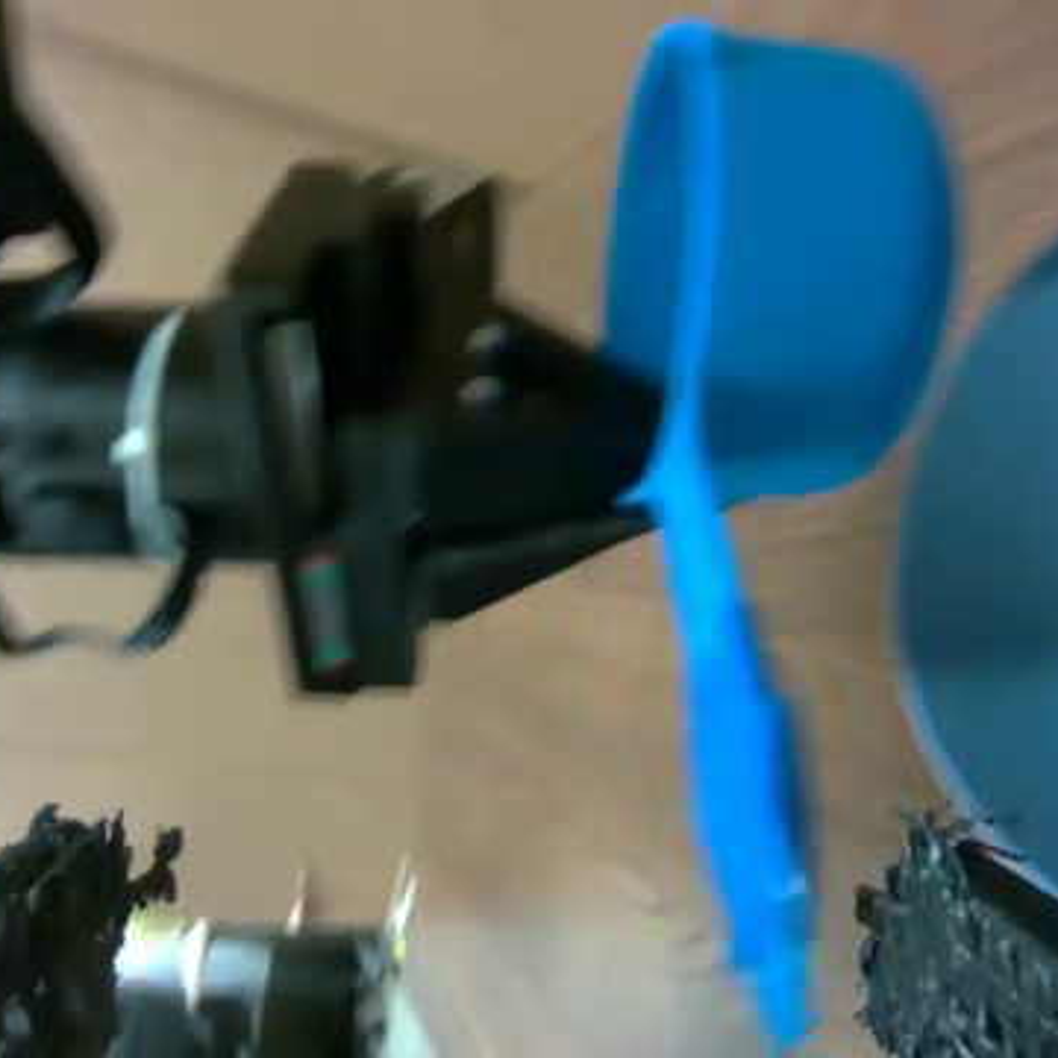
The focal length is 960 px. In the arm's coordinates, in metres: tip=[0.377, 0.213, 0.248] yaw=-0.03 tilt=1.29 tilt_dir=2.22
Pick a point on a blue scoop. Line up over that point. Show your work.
Blue scoop: pixel (780, 251)
Going straight down, the gripper lands at: (720, 881)
Gap right in the picture: about 0.002 m
Gap up in the picture: about 0.091 m
Picture right, in the arm's axes = (cos(yaw), sin(yaw)) = (cos(-0.03), sin(-0.03)) = (1.000, -0.030)
Picture up, in the arm's axes = (-sin(yaw), cos(yaw)) = (0.030, 1.000)
Move = gap right * picture right + gap up * picture up = 0.002 * (1.000, -0.030) + 0.091 * (0.030, 1.000) = (0.005, 0.091) m
Target = tip + move = (0.377, 0.213) + (0.005, 0.091) = (0.382, 0.304) m
Length of the move = sqrt(0.005^2 + 0.091^2) = 0.091 m
Lined up before the move (within 0.02 m)? 0.091 >= 0.02, so no
